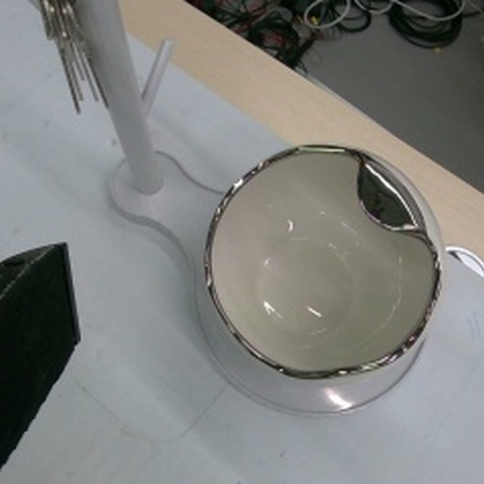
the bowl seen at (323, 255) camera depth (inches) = 12.3
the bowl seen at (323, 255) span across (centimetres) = 12.0
